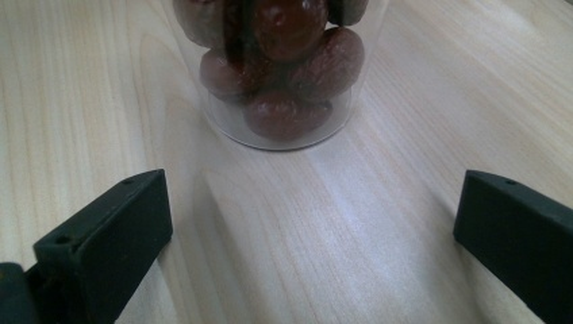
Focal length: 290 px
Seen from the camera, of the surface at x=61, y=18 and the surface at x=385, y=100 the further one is the surface at x=61, y=18.
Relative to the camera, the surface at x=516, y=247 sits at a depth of 7 cm.
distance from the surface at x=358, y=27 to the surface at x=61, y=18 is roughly 15 cm
